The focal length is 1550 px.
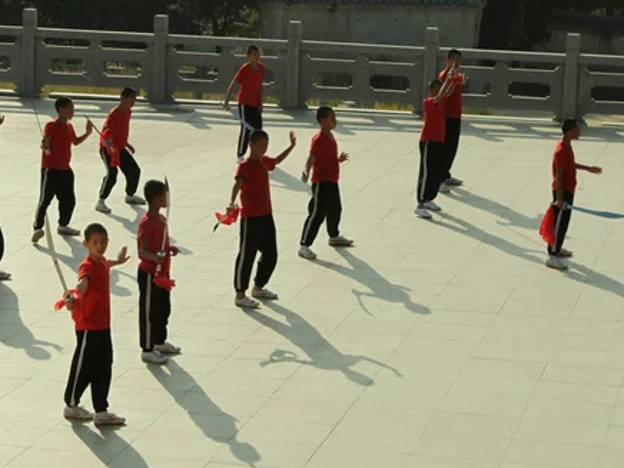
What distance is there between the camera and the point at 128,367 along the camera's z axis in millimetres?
11065

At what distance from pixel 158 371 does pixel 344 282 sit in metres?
3.12

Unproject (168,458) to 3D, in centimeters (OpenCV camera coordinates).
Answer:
(-86, 134, 923)

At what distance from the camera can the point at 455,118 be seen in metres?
17.8

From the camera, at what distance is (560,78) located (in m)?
23.2

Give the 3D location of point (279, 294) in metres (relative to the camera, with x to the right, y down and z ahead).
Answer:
(-0.28, 0.52, 13.29)

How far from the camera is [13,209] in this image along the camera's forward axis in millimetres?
16278

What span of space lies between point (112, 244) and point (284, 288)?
230cm

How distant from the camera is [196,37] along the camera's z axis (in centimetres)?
2399

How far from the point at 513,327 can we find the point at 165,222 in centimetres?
310

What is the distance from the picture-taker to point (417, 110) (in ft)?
78.0

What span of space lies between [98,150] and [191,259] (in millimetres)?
5989

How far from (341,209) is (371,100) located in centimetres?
867

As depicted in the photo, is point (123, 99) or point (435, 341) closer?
point (435, 341)

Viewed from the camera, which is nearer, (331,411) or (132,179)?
(331,411)

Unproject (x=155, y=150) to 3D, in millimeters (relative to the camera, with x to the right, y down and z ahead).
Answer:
(-2045, -1083, 20204)

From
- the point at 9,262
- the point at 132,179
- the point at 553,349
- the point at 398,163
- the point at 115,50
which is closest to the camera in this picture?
the point at 553,349

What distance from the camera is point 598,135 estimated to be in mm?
22495

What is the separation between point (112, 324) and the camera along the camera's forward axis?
479 inches

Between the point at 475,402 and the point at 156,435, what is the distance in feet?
7.30

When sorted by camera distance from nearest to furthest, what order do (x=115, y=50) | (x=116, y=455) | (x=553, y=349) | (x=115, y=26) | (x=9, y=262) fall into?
1. (x=116, y=455)
2. (x=553, y=349)
3. (x=9, y=262)
4. (x=115, y=50)
5. (x=115, y=26)

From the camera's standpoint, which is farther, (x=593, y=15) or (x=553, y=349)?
(x=593, y=15)

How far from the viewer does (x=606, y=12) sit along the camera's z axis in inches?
1963
